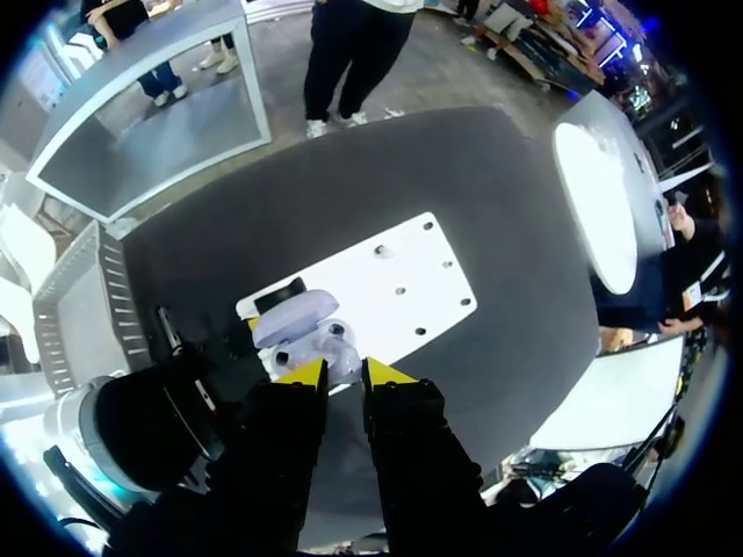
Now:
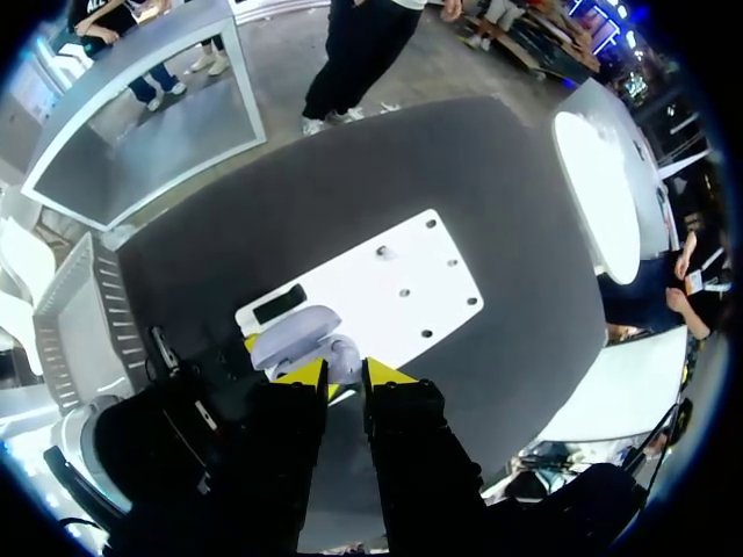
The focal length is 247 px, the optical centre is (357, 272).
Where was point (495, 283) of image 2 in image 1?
[489, 286]
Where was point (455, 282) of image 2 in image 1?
[450, 283]
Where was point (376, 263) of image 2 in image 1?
[374, 261]
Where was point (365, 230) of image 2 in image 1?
[363, 230]
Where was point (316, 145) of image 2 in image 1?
[319, 147]
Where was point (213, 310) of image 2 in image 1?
[213, 302]
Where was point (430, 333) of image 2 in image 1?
[423, 331]
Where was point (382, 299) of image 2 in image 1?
[379, 296]
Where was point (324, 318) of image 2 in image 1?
[323, 301]
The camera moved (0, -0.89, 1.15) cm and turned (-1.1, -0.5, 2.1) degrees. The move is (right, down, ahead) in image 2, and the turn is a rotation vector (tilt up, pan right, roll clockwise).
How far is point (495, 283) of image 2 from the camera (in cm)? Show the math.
Same point in image 1: (489, 286)
Lens distortion: too large to triangulate
Depth by eye ~ 31.8 cm
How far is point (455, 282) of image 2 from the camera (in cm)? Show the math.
Same point in image 1: (450, 283)
Lens distortion: small
Without the rotation = (450, 283) rotated by (1.1, 0.5, -2.1) degrees = (453, 275)
Shift in y = 275 - 282 = -7 px, too small to triangulate
Depth by eye ~ 30.5 cm
